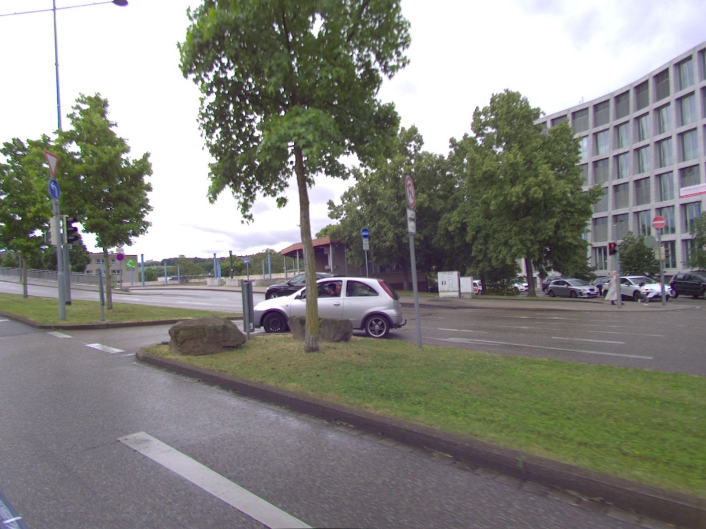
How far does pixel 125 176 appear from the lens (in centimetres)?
1588

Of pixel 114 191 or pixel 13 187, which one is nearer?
pixel 114 191

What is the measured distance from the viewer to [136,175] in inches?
620

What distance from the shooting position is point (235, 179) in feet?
27.2

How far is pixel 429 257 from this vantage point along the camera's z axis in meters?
30.6

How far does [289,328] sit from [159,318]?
632 cm

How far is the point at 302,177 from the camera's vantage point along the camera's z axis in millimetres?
8451

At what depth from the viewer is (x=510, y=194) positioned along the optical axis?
21672mm

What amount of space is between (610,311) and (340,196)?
18220mm

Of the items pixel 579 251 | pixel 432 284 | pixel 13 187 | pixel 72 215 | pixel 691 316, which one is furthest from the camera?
pixel 432 284

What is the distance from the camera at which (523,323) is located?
549 inches

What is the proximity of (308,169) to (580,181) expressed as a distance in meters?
25.1

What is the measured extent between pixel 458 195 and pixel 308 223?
828 inches

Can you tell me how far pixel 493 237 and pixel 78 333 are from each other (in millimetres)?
23037

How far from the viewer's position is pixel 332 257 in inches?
1443

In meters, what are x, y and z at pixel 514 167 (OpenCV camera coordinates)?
(7.68, -4.50, 21.60)

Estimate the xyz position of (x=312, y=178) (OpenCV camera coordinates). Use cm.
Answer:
(-69, -141, 737)

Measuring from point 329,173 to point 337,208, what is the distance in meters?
23.9

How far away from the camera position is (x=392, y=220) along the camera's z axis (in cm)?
2607

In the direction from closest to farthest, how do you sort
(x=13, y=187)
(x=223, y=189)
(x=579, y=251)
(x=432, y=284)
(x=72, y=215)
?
(x=223, y=189), (x=72, y=215), (x=13, y=187), (x=579, y=251), (x=432, y=284)

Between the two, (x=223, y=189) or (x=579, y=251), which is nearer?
(x=223, y=189)

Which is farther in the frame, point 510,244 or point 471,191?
point 471,191

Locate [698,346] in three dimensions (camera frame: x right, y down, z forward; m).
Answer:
(6.96, 1.61, 9.38)
